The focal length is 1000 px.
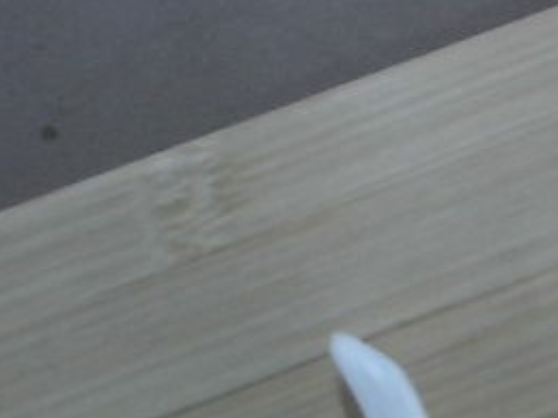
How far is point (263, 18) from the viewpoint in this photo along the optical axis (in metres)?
0.188

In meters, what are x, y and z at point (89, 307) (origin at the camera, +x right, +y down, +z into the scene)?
(-0.031, 0.016, 0.169)

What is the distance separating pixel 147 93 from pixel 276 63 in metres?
0.025

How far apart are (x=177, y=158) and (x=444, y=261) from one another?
48 mm

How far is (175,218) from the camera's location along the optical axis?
0.556ft

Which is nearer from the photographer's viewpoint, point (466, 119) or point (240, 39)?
point (466, 119)

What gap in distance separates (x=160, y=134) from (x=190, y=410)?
52 mm

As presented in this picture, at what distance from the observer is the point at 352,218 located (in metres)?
0.167

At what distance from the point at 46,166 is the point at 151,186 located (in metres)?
0.029

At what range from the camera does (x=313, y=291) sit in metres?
0.166

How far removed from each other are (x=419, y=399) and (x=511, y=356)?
0.017 meters

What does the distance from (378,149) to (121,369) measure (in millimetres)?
56

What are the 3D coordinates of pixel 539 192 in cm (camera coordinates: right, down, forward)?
(4.4, -0.3, 16.5)

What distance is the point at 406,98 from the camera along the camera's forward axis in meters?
0.168

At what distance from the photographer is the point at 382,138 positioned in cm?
16.8

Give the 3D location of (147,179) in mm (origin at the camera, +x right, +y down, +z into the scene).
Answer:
(-22, -5, 170)

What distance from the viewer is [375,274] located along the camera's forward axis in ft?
0.543

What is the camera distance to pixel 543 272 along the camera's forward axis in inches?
6.43

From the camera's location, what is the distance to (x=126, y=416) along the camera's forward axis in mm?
167

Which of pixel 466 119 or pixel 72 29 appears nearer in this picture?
pixel 466 119
